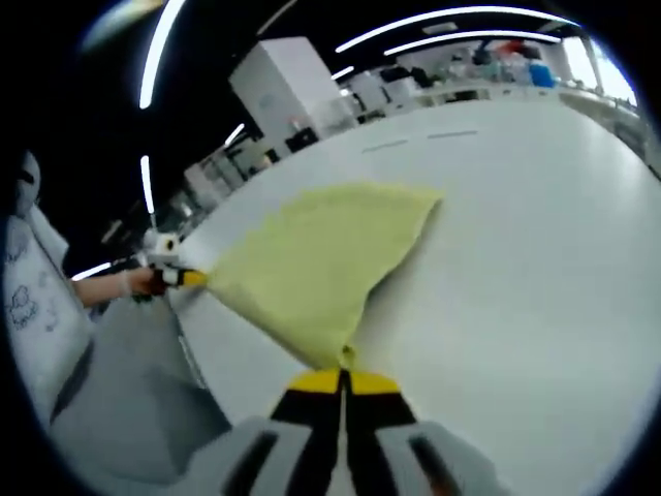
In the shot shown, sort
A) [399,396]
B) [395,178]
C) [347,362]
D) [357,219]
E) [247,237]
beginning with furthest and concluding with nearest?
[247,237] → [395,178] → [357,219] → [347,362] → [399,396]

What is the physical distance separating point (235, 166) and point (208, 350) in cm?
650.0

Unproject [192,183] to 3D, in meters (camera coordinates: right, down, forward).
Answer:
(-3.973, -2.246, 4.506)

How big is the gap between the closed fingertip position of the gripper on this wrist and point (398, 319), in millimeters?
37

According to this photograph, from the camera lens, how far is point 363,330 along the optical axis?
0.480ft

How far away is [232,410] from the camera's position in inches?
5.53

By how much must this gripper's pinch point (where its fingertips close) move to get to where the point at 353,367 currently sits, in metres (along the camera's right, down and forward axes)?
(-0.003, 0.009, 0.001)

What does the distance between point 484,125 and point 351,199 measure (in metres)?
0.402

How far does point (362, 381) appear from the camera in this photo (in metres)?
0.094

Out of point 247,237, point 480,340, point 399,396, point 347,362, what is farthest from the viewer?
point 247,237

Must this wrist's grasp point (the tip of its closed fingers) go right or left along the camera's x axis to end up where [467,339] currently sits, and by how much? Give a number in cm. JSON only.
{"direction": "right", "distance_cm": 6.4}

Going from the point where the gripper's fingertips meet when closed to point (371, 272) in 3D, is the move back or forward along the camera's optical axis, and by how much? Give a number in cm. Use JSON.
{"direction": "forward", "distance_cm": 3.8}

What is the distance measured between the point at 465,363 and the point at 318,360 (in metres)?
0.094

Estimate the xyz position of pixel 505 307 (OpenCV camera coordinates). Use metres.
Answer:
(0.104, 0.026, 0.105)

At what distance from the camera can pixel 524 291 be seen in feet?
0.338

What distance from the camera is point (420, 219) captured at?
18.9 cm

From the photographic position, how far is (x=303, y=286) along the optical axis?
0.192 meters

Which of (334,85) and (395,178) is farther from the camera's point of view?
(334,85)

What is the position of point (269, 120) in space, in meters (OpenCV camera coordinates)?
(-1.053, -2.166, 2.535)

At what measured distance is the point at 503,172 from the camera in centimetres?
19.5

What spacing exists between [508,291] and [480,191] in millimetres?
135

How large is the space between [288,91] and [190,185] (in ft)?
13.574

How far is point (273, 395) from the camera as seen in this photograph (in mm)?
139

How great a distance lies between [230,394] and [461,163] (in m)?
0.397

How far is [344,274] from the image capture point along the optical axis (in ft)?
0.585

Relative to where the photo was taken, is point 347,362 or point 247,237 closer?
point 347,362

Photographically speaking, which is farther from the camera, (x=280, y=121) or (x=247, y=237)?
(x=280, y=121)
